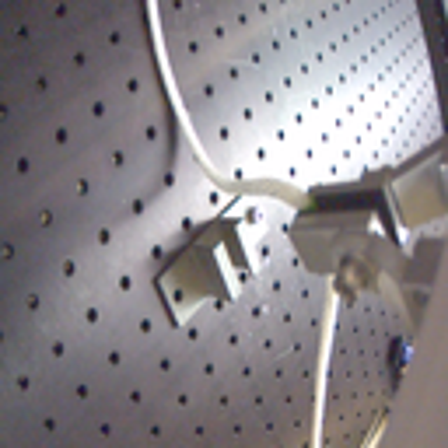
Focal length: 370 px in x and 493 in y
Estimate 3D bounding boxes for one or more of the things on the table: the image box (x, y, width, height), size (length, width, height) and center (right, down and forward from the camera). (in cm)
- metal bracket: [154, 200, 112, 126]; [8.9, 3.6, 2.7]; [0.1, 1.8, 24.2] cm

